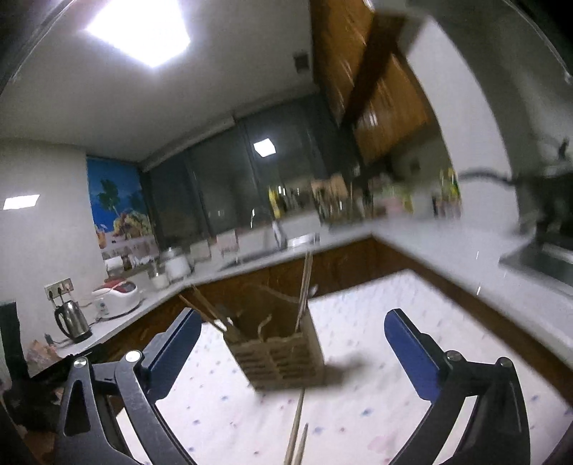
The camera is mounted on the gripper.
**How far is it from the surface at 468,282 over to the surface at 104,242?**
Around 2.38 metres

**I want to know how far the surface at 132,289 is from the camera.**
Around 1.12 metres

**How far is the surface at 262,309 from the surface at 132,289?**
Around 1.22 metres

**What's the range from the camera to the surface at 279,147?**
Around 2.03 metres

**Nearer to camera: the surface at 262,309, or the surface at 104,242?**
The surface at 262,309

